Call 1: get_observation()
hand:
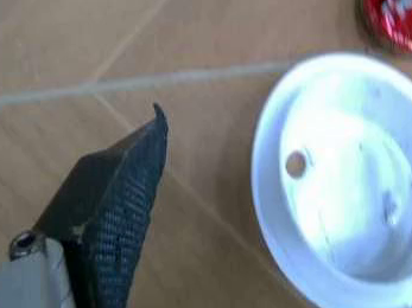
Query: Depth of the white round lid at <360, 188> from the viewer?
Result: 0.180 metres from the camera.
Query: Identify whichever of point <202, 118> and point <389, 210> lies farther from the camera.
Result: Farther: point <202, 118>
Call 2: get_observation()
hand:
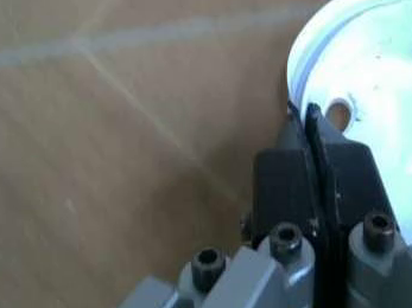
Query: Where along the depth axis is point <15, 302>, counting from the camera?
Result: I'd estimate 0.152 metres.
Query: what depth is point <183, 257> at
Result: 0.150 metres, roughly.
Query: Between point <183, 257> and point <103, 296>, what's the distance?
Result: roughly 0.030 metres
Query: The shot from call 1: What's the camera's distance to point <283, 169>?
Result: Maybe 0.175 metres.
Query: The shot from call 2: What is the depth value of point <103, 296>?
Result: Somewhere near 0.148 metres.
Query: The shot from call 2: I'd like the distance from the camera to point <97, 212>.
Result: About 0.158 metres.
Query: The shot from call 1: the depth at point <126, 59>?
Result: It's roughly 0.221 metres from the lens.
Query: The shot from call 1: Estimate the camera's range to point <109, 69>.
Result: Close to 0.220 metres.
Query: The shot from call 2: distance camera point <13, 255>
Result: 0.157 metres.
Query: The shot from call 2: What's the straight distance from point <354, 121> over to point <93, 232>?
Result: About 0.107 metres, straight-line.
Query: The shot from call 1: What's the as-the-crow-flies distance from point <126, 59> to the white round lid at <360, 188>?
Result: Approximately 0.137 metres.
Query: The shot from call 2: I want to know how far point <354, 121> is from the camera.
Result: About 0.143 metres from the camera.
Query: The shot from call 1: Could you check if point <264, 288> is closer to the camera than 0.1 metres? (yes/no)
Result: No.
